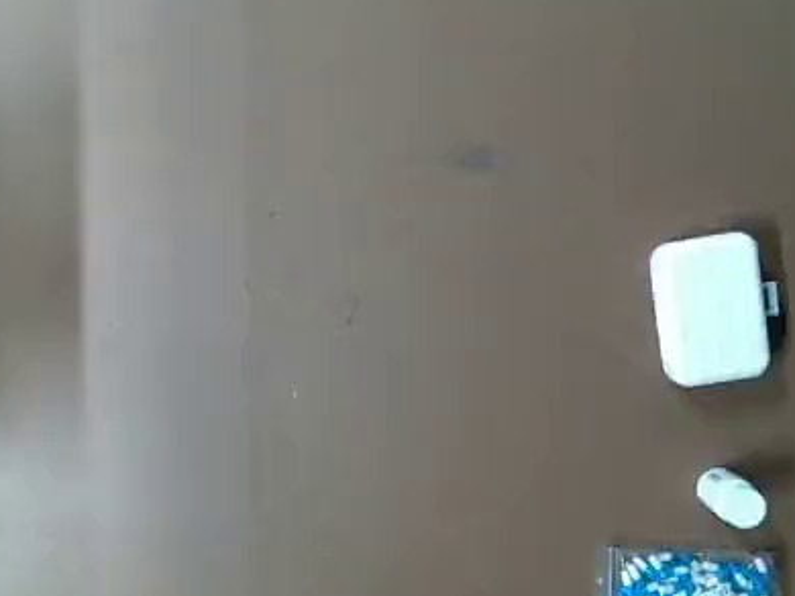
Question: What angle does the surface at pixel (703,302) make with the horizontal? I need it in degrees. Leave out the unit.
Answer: 2

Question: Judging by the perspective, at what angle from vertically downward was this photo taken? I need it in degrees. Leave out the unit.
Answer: 2

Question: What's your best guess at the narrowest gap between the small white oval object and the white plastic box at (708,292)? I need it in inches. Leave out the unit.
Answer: 2.8

